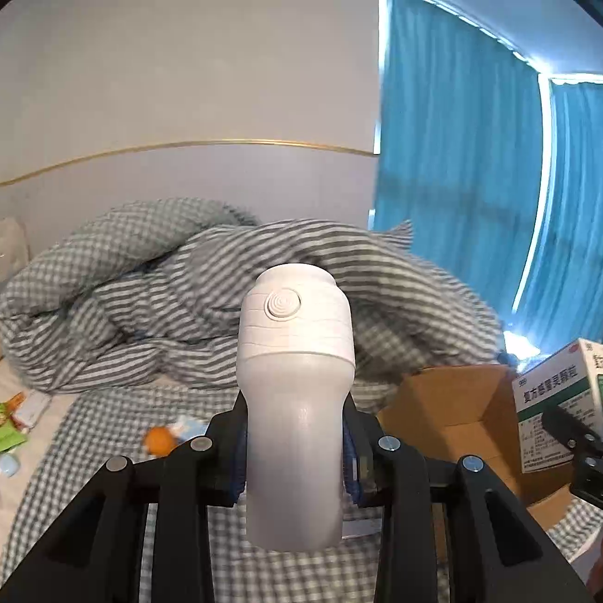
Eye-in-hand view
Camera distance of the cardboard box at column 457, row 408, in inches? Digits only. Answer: 18.5
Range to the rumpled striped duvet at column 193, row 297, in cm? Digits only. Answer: 53.2
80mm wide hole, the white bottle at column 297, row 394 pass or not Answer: yes
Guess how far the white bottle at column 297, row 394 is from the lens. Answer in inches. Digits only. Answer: 3.4
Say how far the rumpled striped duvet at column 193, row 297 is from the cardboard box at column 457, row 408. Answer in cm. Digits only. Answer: 55.8
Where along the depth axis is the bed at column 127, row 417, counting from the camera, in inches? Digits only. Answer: 19.1
